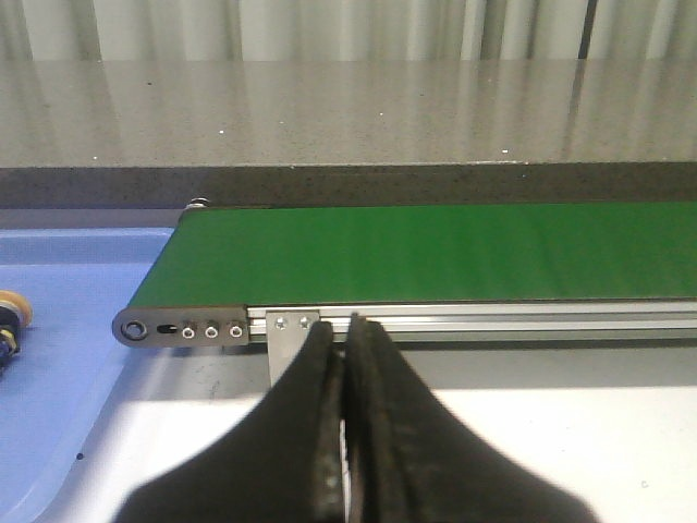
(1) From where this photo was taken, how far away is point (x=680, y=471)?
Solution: 0.304 m
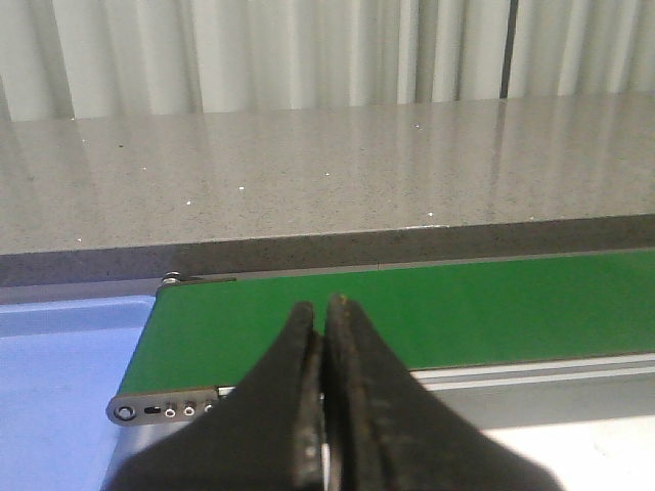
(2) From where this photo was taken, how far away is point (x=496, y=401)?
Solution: 0.448 m
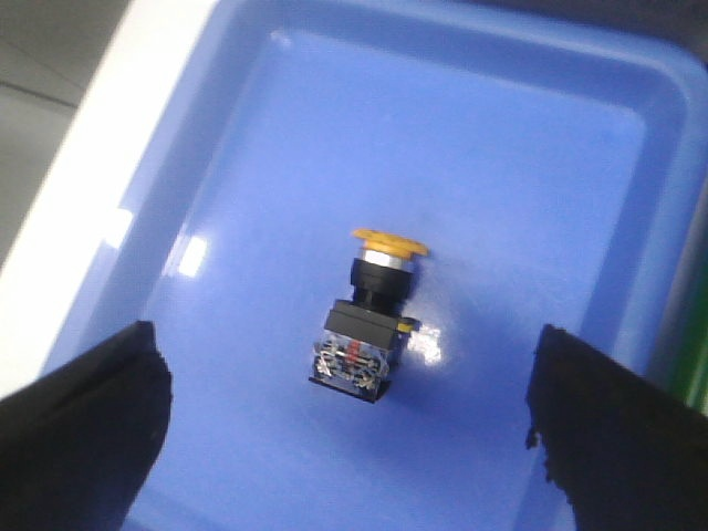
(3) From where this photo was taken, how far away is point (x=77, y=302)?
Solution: 0.275 m
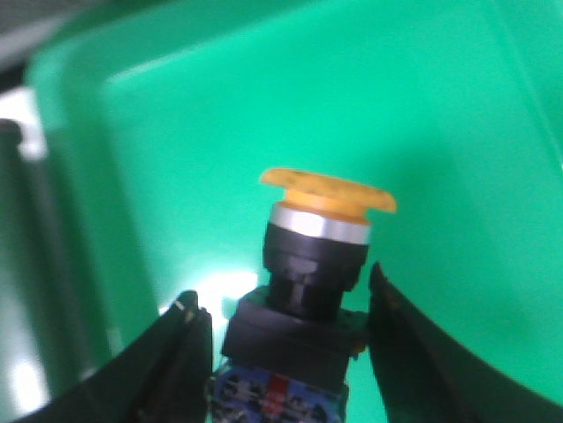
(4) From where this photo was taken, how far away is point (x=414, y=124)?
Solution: 0.228 m
